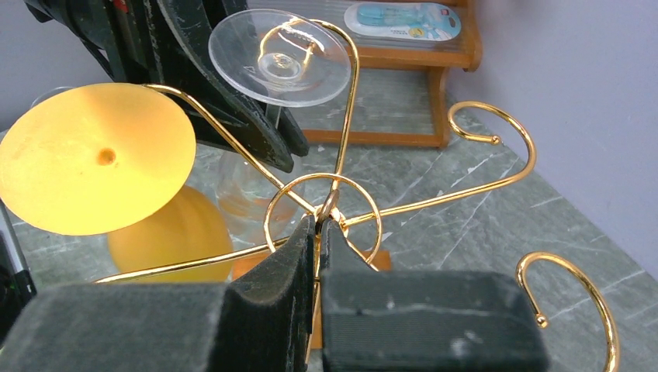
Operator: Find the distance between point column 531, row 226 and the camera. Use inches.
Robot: Maybe 20.5 in.
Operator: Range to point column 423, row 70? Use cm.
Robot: 63.7 cm or so.
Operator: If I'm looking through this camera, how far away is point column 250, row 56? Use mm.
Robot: 174 mm or so.
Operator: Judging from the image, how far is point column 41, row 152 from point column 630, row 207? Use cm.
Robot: That's roughly 64.1 cm.
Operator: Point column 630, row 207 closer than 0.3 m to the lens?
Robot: no
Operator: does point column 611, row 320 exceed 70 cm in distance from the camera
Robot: no
